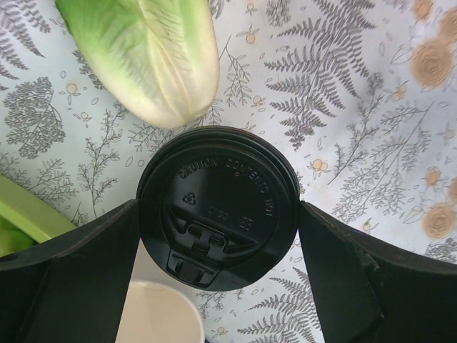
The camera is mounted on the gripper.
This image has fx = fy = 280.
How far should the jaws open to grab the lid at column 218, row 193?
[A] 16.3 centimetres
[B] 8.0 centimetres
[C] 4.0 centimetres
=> B
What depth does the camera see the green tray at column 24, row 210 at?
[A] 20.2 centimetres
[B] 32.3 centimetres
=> A
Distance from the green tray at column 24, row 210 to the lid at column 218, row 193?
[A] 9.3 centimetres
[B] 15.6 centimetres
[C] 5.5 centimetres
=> B
